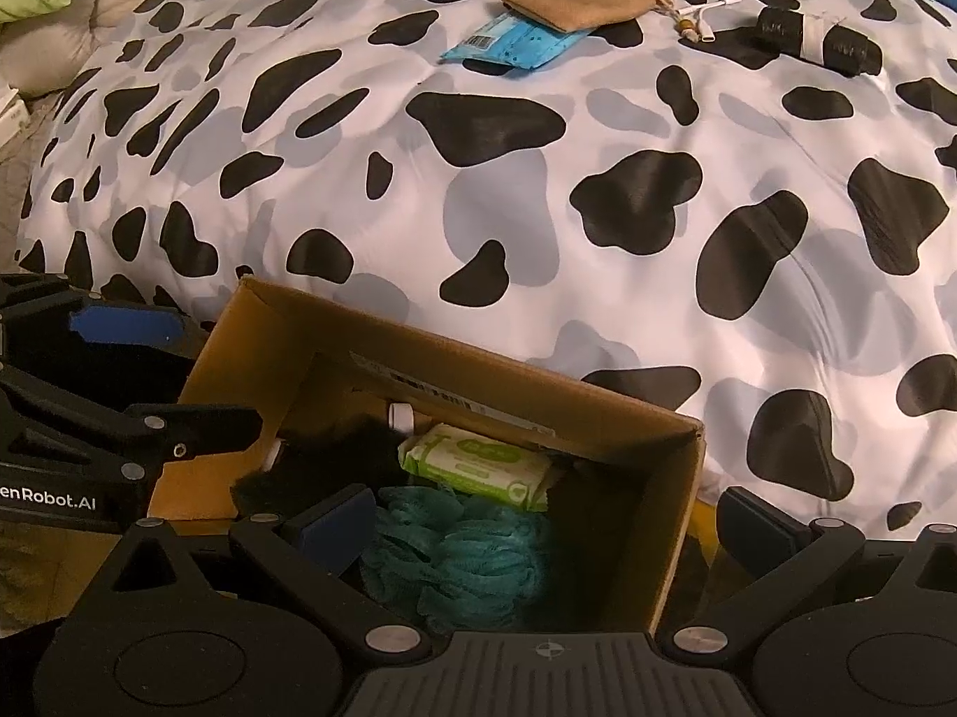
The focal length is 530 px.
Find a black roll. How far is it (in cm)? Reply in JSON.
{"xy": [814, 36], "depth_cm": 28.8}
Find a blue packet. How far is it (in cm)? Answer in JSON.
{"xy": [514, 42], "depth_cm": 32.0}
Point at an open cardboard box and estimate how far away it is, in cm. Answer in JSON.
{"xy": [667, 437], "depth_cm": 21.8}
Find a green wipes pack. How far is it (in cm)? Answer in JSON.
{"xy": [479, 458], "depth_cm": 32.7}
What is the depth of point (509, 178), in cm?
27.9
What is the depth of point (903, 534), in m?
0.25
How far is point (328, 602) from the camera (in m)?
0.06
